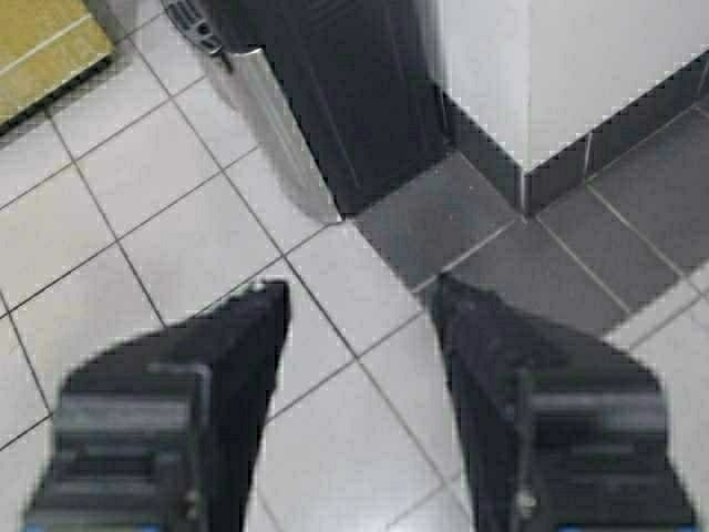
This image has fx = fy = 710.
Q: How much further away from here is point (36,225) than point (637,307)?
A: 0.32 m
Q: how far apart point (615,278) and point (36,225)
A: 1.21 m
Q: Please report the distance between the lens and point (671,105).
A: 1.29 m
